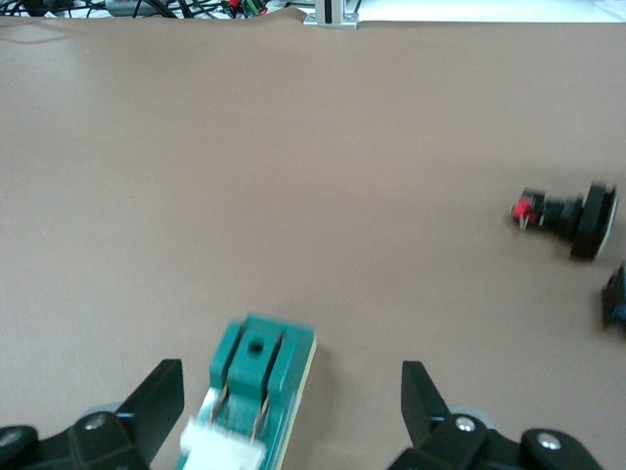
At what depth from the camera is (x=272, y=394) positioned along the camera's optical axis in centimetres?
18.7

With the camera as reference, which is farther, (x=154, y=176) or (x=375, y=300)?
(x=154, y=176)

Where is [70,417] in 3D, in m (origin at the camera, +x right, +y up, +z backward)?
(-0.149, -0.108, -0.228)

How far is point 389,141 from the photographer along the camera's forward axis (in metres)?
0.378

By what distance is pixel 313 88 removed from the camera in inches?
17.84

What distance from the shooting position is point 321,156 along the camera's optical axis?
0.371 metres

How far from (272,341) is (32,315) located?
20.0 centimetres

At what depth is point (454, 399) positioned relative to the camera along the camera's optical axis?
0.721 feet

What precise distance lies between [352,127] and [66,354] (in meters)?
0.319

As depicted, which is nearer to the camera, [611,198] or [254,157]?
[611,198]

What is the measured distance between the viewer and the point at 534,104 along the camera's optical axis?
40.3 centimetres

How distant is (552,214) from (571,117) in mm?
172

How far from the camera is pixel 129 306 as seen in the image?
276 mm

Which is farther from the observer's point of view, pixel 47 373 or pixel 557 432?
pixel 47 373

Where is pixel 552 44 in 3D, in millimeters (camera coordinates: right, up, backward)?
(304, 251, -484)

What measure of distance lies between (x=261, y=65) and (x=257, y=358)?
425 mm

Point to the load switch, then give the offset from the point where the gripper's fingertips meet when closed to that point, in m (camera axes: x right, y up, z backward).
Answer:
(257, 393), offset (-0.019, -0.015, -0.026)

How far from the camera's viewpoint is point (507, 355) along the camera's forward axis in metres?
0.234
